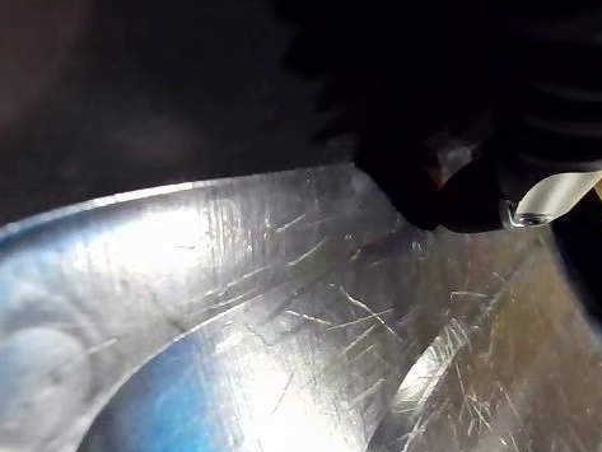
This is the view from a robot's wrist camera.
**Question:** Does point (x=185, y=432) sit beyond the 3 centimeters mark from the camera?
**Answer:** yes

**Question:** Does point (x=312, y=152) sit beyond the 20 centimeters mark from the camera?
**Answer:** no

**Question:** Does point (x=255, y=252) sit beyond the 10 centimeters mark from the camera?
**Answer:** no

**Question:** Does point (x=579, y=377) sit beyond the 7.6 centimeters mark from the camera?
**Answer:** yes

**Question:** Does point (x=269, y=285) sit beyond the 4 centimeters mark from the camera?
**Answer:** yes

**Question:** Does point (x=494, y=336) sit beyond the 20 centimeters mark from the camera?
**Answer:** no

